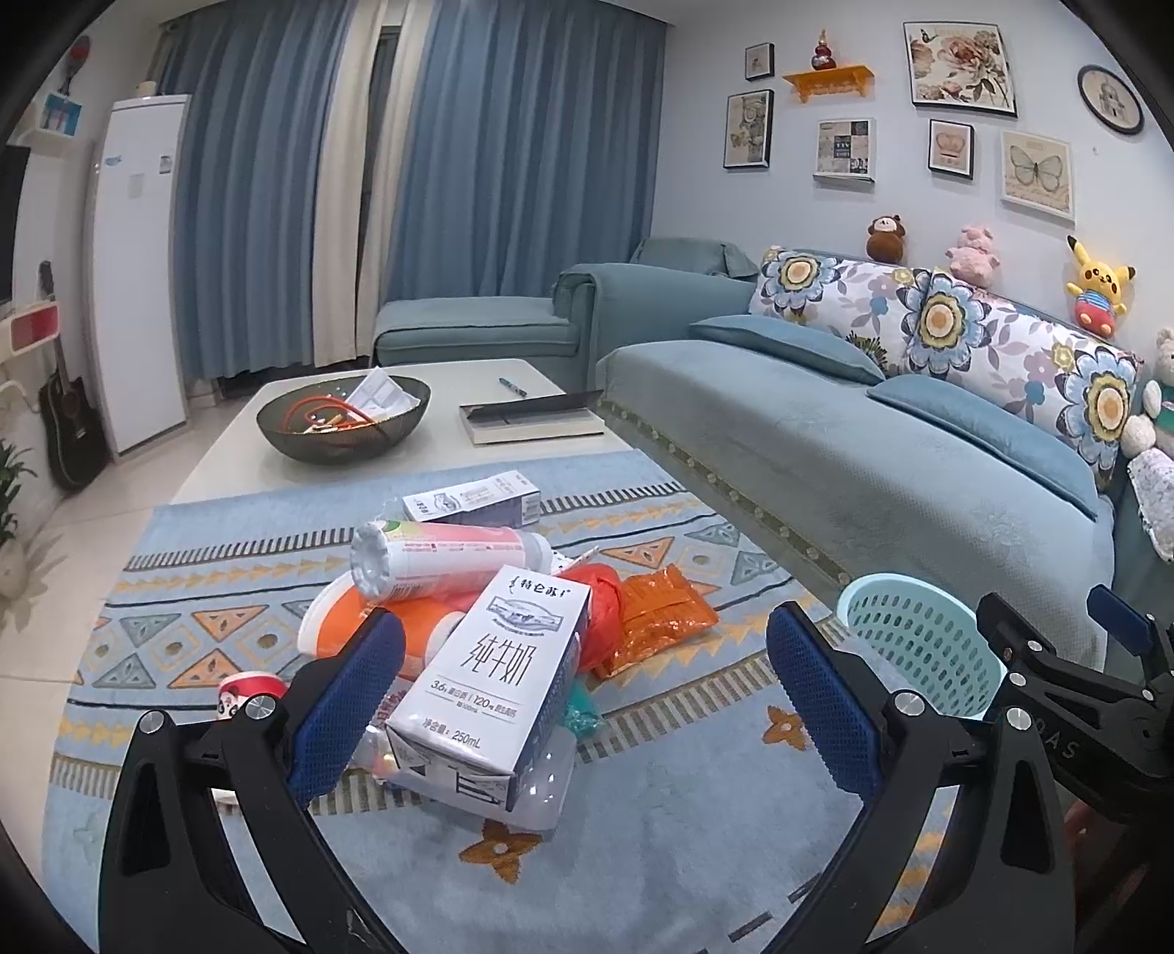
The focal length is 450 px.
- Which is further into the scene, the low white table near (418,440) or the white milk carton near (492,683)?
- the low white table
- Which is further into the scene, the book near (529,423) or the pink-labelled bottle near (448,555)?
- the book
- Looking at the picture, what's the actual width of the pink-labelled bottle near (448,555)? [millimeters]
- around 49 mm
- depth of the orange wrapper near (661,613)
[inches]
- around 13.5 in
